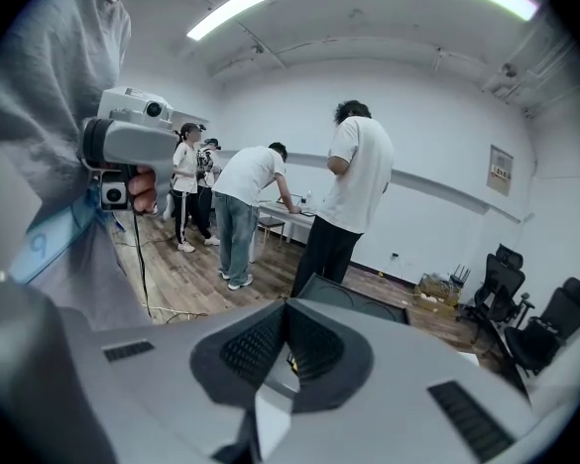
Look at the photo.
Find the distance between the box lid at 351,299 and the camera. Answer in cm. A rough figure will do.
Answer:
Maybe 31 cm.
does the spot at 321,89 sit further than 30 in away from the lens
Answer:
Yes
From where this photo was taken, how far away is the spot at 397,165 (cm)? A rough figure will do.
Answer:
It's 153 cm away.
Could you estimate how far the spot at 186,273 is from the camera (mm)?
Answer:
It's roughly 1384 mm from the lens.
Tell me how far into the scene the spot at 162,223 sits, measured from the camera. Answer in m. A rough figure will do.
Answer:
It's roughly 2.30 m from the lens.
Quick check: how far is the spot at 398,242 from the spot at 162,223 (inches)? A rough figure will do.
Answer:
I'd say 155 in.
